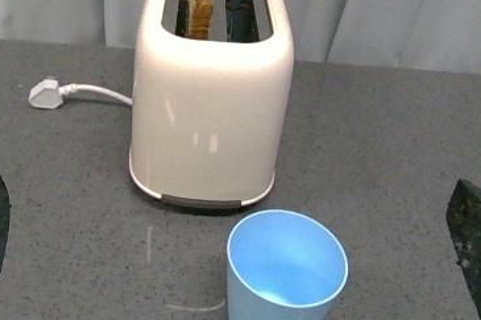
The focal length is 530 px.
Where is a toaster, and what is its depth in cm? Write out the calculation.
Position in the image: (210, 98)
Opposite edges: (134, 78), (288, 87)
Size in pixels = √((288 - 134)² + (87 - 78)²) = 154 px
Physical size ≈ 12.4 cm
Distance = focal length × physical size / size in pixels = 530 × 12.4 / 154 = 42.7 cm
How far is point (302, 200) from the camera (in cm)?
50.2
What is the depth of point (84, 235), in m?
0.449
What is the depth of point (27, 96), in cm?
62.1
